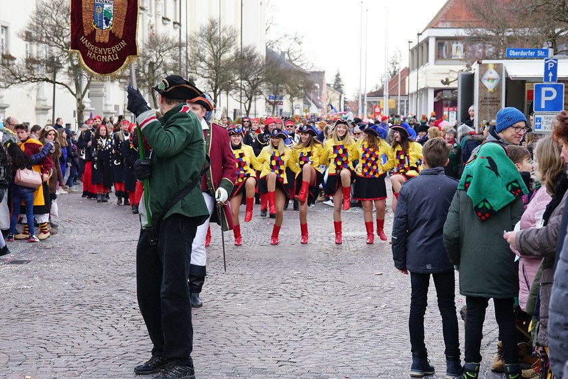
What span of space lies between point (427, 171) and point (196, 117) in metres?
1.66

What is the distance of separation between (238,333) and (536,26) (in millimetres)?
23950

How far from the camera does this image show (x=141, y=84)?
38898 mm

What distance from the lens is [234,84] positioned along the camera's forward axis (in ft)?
164

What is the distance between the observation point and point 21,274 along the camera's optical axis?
10.5m

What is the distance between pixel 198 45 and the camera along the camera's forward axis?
4959 cm

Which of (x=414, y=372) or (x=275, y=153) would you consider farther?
(x=275, y=153)

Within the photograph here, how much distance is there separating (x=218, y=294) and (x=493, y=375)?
3.71 m

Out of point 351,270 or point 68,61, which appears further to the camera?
point 68,61

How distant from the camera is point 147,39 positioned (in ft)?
137

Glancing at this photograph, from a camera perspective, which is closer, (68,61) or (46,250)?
(46,250)

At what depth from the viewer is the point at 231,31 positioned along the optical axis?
54.9m

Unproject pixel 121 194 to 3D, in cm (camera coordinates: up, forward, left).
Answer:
(-11, 1972, 374)

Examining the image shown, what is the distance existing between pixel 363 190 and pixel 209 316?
222 inches

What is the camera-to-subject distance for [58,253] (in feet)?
40.7

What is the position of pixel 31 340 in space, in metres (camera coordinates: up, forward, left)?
(-1.24, 7.07, 2.08)

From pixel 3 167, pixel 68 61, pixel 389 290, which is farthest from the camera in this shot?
pixel 68 61

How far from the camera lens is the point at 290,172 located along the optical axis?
13890 millimetres

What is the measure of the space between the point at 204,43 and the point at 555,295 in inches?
1880

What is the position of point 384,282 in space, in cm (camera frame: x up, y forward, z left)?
(-106, 986, -115)

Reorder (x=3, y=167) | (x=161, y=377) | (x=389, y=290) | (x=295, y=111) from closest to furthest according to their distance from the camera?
1. (x=161, y=377)
2. (x=389, y=290)
3. (x=3, y=167)
4. (x=295, y=111)

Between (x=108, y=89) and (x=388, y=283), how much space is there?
35067 mm

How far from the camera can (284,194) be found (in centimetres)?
1344
